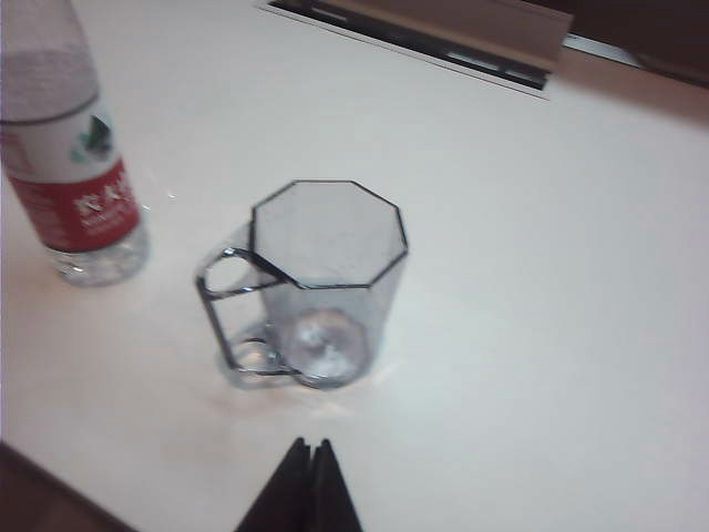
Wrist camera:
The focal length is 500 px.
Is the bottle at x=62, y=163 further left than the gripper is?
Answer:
Yes.
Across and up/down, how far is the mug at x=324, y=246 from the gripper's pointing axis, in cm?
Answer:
left 1.6; down 6.2
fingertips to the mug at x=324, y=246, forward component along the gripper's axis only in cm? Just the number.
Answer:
19.2
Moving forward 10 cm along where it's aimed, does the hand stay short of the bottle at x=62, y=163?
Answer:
Yes.
